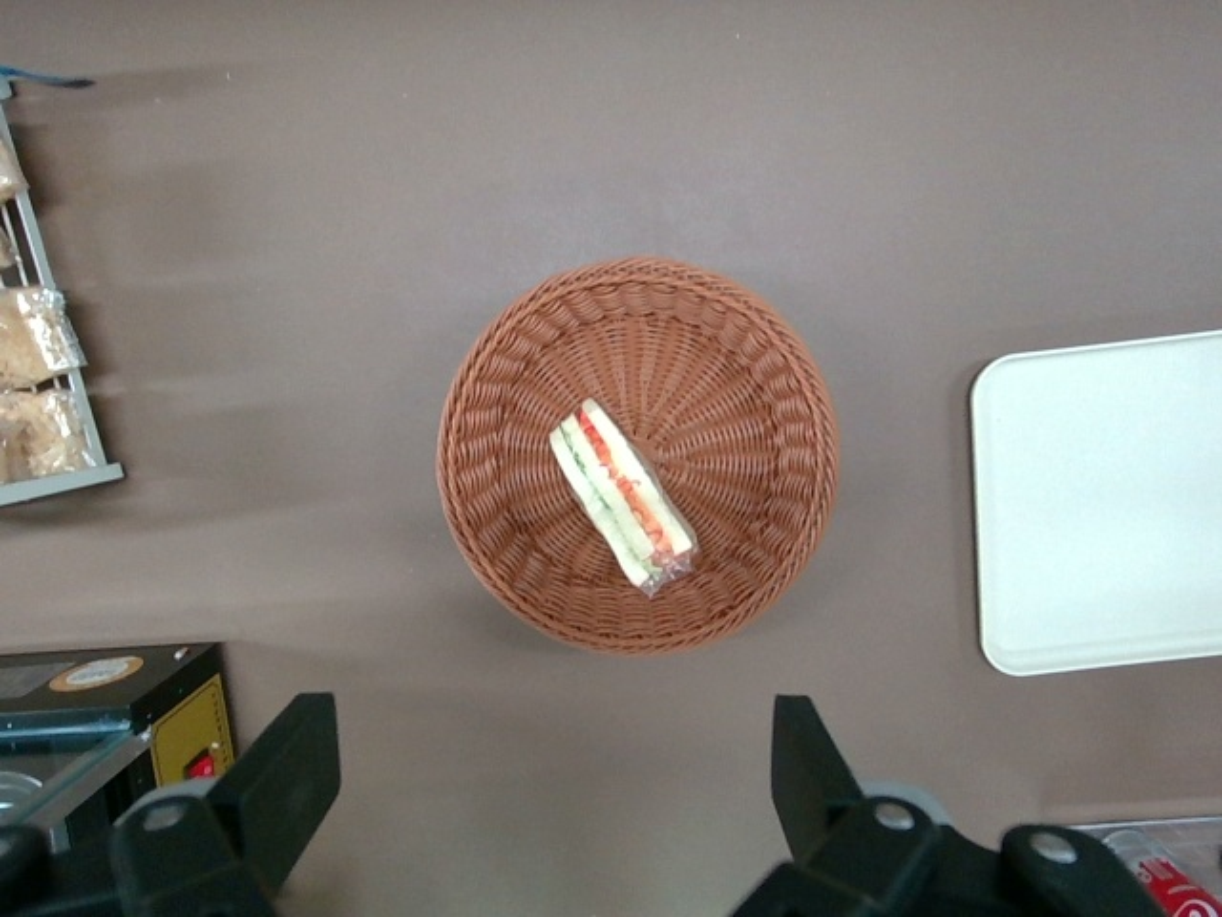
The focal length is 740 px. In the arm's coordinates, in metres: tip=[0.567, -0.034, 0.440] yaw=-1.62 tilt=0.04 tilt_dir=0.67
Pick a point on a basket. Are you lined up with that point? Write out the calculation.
Basket: at (707, 381)
Spot straight below the gripper: (610, 475)
Gap right in the picture ≈ 0.074 m
Gap up in the picture ≈ 0.064 m
Picture right, in the arm's axes = (cos(yaw), sin(yaw)) = (cos(-1.62), sin(-1.62)) = (-0.049, -0.999)
Picture up, in the arm's axes = (-sin(yaw), cos(yaw)) = (0.999, -0.049)
Move = gap right * picture right + gap up * picture up = 0.074 * (-0.049, -0.999) + 0.064 * (0.999, -0.049) = (0.060, -0.077) m
New position = tip + move = (0.567, -0.034) + (0.060, -0.077) = (0.627, -0.111) m
Length of the move = sqrt(0.060^2 + (-0.077)^2) = 0.098 m
Lined up (within 0.02 m)? 0.098 >= 0.02, so no
